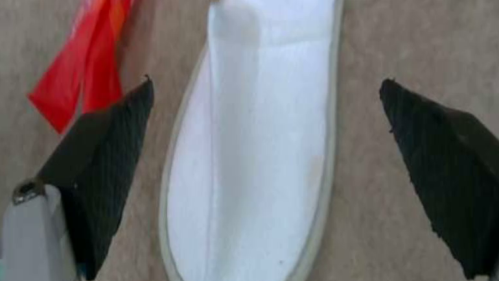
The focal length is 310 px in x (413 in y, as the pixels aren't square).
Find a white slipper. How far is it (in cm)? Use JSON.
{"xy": [248, 171], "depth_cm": 19.2}
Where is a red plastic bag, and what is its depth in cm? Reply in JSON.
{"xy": [84, 67], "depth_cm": 22.4}
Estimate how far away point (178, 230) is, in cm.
20.3
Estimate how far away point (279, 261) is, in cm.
18.1
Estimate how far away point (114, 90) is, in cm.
23.9
